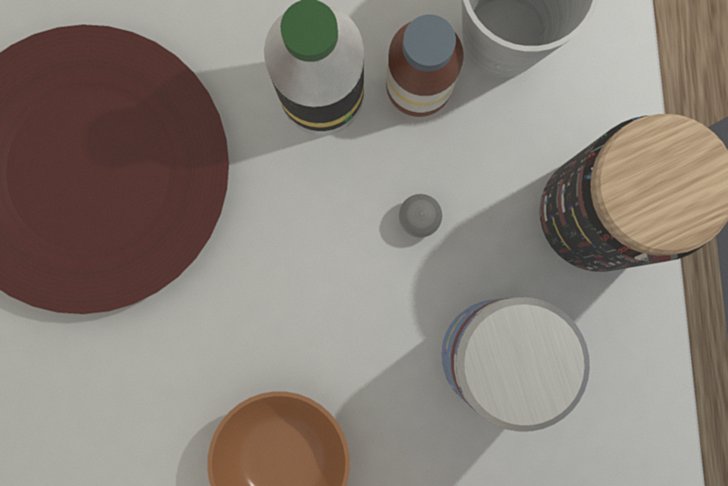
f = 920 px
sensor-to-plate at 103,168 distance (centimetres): 61.9
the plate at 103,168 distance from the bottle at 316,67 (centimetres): 19.8
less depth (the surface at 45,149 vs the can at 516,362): can at 516,362
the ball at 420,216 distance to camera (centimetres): 59.2
